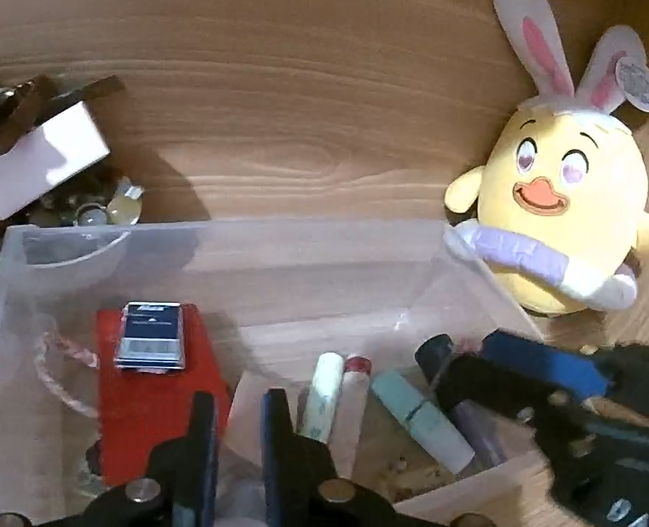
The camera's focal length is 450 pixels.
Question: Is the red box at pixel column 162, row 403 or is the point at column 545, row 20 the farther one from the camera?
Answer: The farther one is the point at column 545, row 20.

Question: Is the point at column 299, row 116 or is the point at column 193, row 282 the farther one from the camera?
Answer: The farther one is the point at column 299, row 116.

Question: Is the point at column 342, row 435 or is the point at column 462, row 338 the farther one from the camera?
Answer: The farther one is the point at column 462, row 338.

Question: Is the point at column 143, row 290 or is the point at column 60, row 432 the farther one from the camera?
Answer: The farther one is the point at column 143, row 290.

